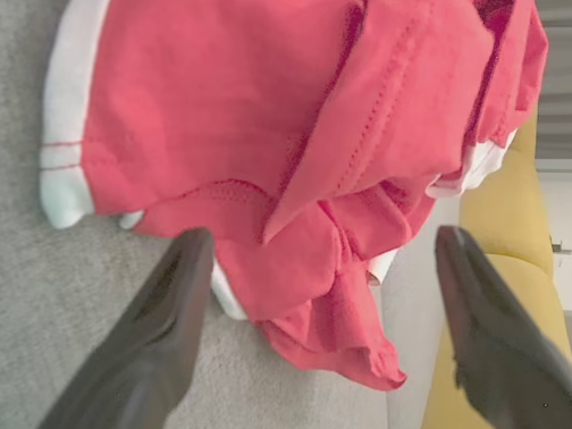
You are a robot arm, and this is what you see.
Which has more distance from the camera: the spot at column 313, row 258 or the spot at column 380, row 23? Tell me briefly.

The spot at column 313, row 258, I'd say.

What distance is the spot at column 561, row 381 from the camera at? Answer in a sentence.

The depth is 68mm.

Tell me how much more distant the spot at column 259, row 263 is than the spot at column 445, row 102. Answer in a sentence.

That's about 20mm.

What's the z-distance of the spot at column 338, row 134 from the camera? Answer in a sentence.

It's about 122mm away.

